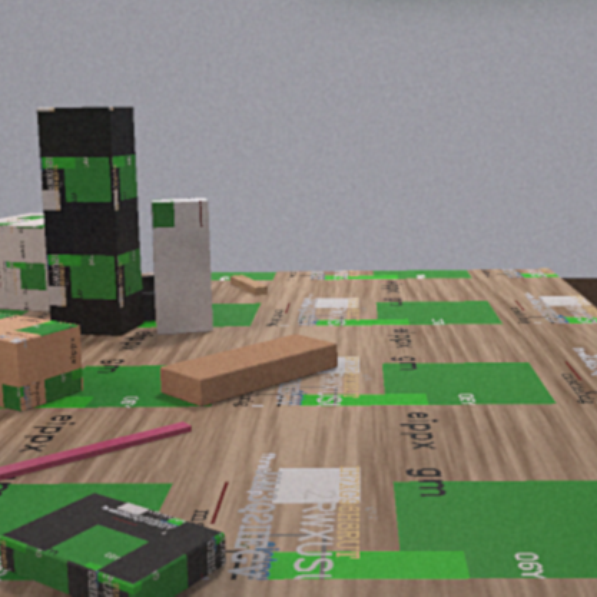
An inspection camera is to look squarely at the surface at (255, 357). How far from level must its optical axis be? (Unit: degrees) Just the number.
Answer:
89
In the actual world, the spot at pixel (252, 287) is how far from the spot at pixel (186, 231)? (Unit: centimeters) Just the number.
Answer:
18.1
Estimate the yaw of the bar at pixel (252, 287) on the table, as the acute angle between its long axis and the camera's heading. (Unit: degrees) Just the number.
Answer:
24
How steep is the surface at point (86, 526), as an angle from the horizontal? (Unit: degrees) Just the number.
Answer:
0
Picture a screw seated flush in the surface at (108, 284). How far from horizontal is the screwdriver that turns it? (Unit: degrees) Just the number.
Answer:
0
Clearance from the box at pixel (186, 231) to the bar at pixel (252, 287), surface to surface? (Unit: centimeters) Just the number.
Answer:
13.0
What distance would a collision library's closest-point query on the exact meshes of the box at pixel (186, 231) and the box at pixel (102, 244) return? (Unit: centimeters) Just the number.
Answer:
1.9
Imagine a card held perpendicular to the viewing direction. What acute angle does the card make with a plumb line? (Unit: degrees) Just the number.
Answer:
12
